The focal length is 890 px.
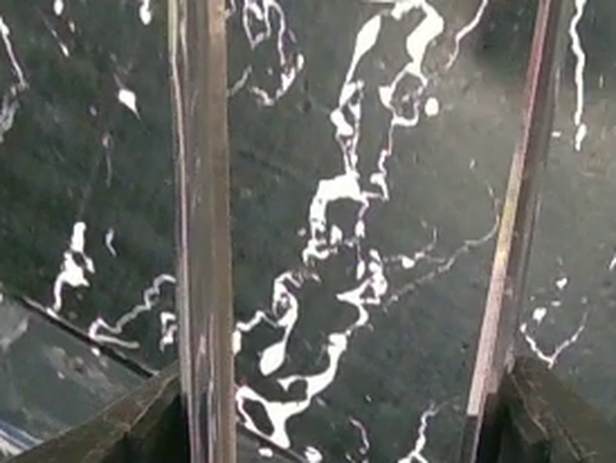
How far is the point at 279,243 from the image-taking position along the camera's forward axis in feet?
0.96

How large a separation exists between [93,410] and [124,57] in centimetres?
14.9

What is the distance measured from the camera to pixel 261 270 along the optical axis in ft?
0.98

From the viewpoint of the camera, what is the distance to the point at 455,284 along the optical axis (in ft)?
0.91

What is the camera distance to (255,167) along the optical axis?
0.931ft

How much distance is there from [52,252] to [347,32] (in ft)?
0.46

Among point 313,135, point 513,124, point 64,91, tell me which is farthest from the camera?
point 64,91

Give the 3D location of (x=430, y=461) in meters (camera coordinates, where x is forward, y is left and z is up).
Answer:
(0.309, -0.044, -0.082)

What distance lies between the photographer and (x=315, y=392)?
0.31 metres

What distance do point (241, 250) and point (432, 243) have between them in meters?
0.07

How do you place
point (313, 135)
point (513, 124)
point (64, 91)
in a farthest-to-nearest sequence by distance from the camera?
point (64, 91)
point (313, 135)
point (513, 124)

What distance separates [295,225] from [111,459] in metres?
0.20

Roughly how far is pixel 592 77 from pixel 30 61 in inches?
6.96

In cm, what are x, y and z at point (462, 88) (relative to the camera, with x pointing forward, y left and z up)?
(25.0, -4.4, 4.0)

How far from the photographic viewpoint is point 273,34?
10.36 inches

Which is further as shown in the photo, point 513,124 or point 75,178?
point 75,178

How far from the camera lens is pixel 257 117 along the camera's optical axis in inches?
10.88

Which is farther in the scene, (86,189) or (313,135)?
(86,189)

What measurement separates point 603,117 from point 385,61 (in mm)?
64

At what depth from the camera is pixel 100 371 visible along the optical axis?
34.8 centimetres

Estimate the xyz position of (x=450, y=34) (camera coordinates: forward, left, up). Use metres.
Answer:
(0.245, -0.040, 0.054)

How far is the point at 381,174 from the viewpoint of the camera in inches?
10.63
